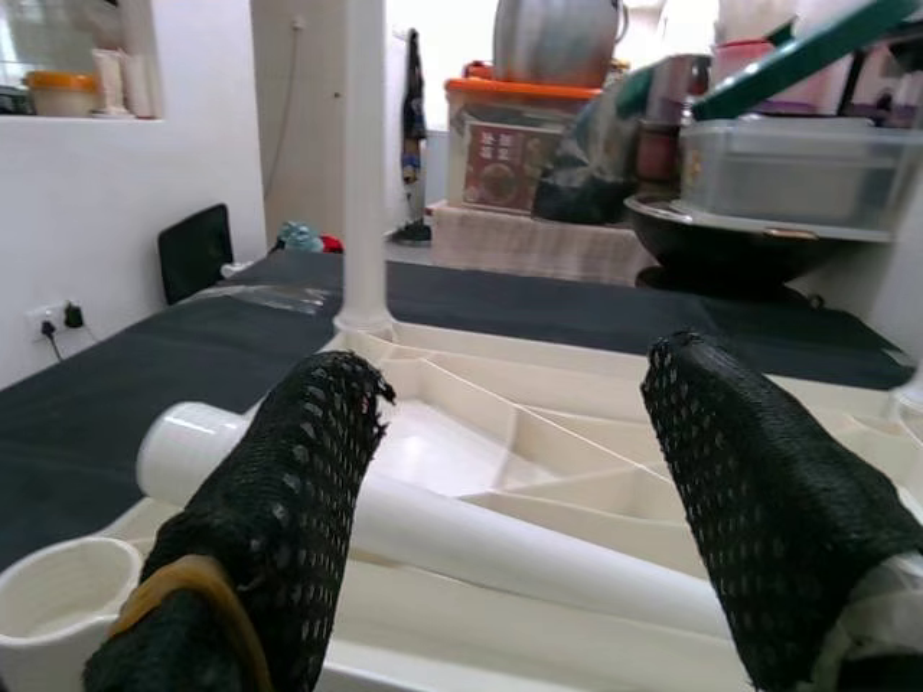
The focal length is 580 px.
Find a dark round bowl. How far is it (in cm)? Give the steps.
Position in the image: (770, 270)
Endpoints: (633, 228), (809, 271)
Span in pixels = √((809 - 633)² + (271 - 228)²) = 181 px
True span ≈ 26.0 cm
Distance from the camera = focal length × true span / span in pixels = 580 × 26.0 / 181 = 83.3 cm
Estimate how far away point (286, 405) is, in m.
0.077
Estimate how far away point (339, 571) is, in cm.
7.9
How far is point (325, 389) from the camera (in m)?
0.083
